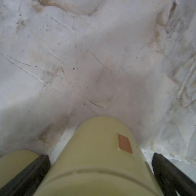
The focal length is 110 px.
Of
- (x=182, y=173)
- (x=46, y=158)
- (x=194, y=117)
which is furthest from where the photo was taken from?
(x=194, y=117)

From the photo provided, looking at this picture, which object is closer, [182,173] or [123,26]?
[182,173]

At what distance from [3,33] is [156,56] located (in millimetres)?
172

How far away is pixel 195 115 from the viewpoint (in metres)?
0.121

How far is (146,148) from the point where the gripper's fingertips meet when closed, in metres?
0.066

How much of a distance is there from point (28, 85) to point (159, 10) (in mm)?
163

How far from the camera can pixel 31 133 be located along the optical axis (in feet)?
0.461

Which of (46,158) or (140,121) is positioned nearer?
(46,158)

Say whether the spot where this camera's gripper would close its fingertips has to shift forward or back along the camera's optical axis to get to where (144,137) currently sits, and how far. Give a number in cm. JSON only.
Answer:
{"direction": "forward", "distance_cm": 3.4}

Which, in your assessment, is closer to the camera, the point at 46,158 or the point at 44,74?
the point at 46,158

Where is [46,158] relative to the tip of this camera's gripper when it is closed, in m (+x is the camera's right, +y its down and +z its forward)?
(-0.049, -0.001, 0.003)

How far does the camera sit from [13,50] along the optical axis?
129mm

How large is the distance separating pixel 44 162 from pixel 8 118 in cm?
8.6

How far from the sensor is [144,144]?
0.426 ft

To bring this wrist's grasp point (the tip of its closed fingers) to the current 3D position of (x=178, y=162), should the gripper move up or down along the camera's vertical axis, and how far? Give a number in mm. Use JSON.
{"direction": "down", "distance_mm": 23}

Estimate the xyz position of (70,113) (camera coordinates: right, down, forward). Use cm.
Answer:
(-3.3, 1.7, 13.3)

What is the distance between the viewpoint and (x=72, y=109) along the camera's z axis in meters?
0.132

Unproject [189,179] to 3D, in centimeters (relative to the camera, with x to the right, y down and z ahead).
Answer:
(5.6, 4.6, 6.5)

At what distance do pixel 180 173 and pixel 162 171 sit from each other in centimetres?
1.7

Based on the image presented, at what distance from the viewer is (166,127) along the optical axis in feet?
0.411

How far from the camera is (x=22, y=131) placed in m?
0.141

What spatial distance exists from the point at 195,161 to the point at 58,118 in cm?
17.2

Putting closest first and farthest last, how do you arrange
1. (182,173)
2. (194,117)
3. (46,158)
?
(182,173)
(46,158)
(194,117)

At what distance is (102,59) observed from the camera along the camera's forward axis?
122mm

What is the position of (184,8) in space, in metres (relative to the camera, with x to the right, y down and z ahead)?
(0.088, -0.085, 0.108)

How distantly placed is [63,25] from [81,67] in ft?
0.152

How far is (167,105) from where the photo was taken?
0.122m
